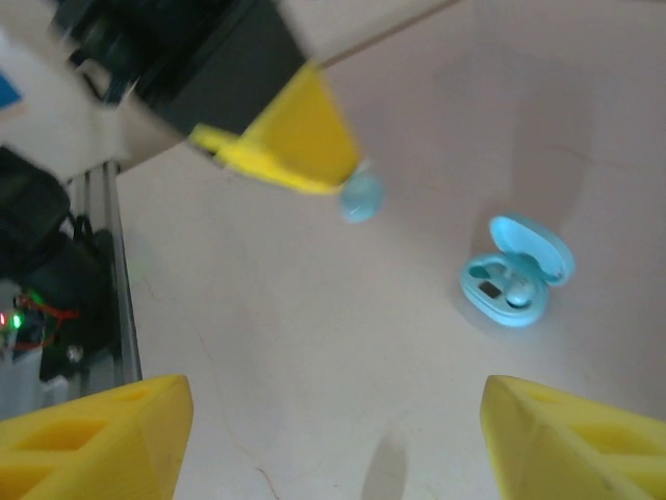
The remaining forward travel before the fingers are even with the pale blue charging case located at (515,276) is 0.162 m.
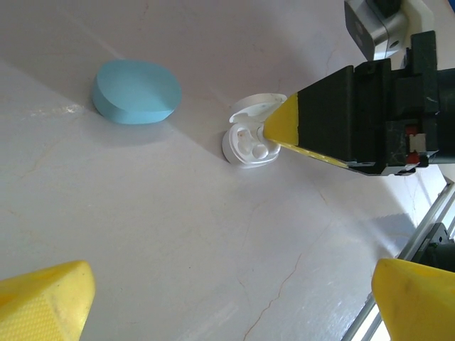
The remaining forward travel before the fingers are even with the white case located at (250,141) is 0.161 m.
